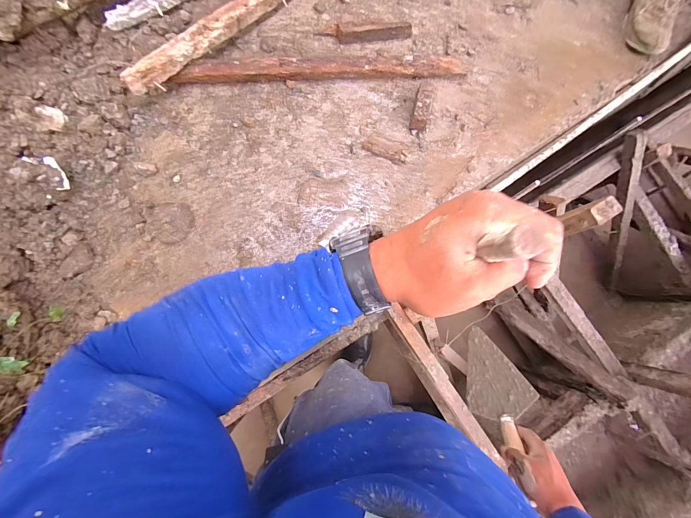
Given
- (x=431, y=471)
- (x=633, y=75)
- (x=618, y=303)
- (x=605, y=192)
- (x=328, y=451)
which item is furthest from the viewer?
(x=618, y=303)

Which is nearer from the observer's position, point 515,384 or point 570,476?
point 515,384

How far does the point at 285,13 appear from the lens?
89.7cm

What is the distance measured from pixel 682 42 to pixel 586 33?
10.61 inches

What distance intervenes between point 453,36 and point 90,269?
1208 millimetres

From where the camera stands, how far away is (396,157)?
2.806 feet

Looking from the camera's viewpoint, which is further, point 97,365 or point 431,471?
point 431,471

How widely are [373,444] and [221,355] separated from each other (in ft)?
0.643

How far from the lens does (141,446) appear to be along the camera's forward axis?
0.524 feet

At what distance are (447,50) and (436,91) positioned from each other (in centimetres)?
13.6

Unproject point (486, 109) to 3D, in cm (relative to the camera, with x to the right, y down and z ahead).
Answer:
(41.2, -43.5, 88.2)

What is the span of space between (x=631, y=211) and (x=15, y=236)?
72.76 inches

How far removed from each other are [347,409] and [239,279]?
38.2 cm

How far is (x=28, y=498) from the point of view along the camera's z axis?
0.138 m

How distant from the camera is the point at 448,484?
0.258 metres

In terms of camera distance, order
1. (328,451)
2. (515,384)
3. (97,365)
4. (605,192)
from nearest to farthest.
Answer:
(97,365) → (328,451) → (515,384) → (605,192)

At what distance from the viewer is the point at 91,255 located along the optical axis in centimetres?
78.4

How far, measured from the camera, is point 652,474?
882 millimetres

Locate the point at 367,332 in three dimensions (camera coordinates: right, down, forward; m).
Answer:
(0.069, 0.227, 0.936)

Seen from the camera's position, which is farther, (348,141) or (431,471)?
(348,141)

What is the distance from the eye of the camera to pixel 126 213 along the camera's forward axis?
81.5 centimetres

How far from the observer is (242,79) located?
2.767 ft

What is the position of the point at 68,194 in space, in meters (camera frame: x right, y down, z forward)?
(-0.732, -0.171, 0.799)
